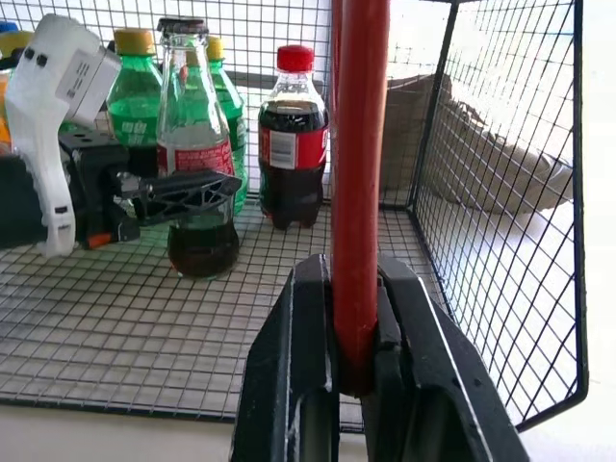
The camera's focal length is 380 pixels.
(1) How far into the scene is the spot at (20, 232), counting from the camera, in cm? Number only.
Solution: 18.1
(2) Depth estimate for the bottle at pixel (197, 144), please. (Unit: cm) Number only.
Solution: 25.3
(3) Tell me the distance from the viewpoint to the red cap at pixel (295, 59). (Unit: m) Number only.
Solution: 0.298
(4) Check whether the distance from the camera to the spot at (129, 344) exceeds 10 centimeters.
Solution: yes
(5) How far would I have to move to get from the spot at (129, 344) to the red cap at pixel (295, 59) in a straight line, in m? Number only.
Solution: 0.238
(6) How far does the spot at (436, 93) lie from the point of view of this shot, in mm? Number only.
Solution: 341
